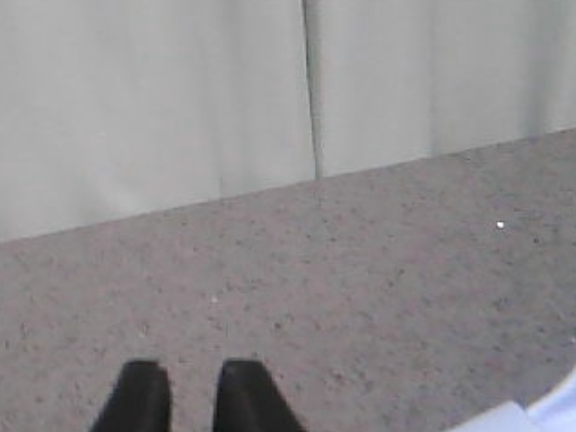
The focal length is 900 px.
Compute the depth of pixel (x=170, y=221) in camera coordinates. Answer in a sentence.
From where the picture was taken, pixel (x=170, y=221) is about 60.7 centimetres away.

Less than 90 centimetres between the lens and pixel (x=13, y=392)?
Yes

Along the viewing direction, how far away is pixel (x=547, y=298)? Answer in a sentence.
Pixel (x=547, y=298) appears at a camera distance of 52.7 centimetres.

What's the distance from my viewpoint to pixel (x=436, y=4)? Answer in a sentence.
Relative to the camera, pixel (x=436, y=4) sits at a depth of 63.4 centimetres.

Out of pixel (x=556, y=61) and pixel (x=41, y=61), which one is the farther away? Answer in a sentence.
Depth comparison of pixel (x=556, y=61) and pixel (x=41, y=61): the farther is pixel (x=556, y=61).

